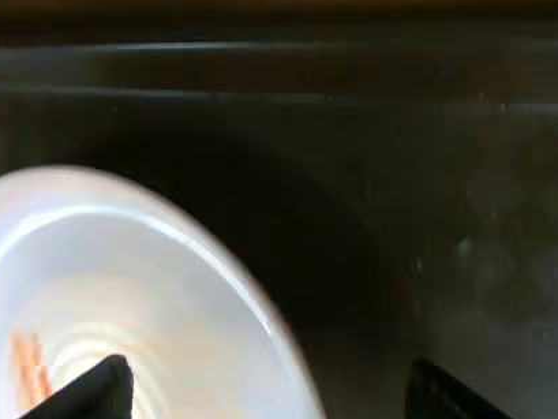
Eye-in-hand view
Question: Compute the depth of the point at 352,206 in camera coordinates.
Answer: 0.130 m

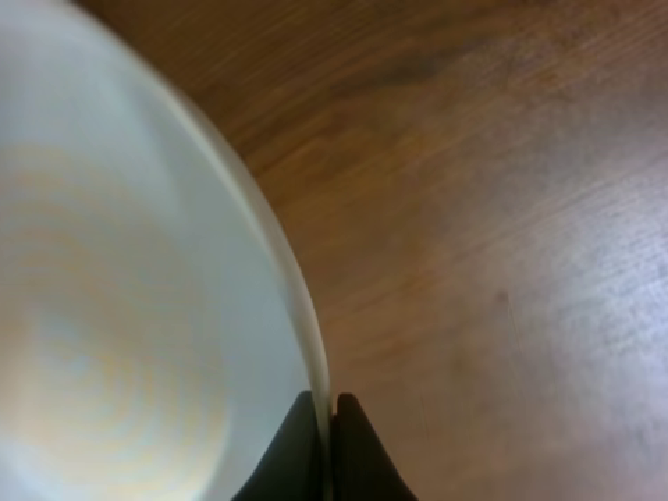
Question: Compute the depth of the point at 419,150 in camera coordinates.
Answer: 0.189 m

